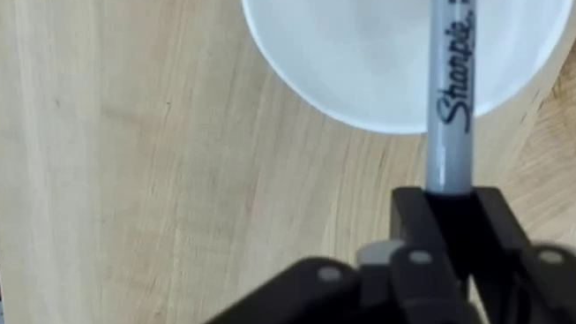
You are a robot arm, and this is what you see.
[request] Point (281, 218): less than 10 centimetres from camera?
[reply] No.
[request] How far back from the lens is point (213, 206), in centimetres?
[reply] 37.1 centimetres.
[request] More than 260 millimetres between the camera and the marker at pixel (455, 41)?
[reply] No.
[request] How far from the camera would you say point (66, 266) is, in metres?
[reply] 0.418 metres.
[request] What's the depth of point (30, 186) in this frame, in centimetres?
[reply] 38.4 centimetres.
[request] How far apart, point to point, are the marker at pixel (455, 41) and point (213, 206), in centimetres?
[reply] 23.7 centimetres.
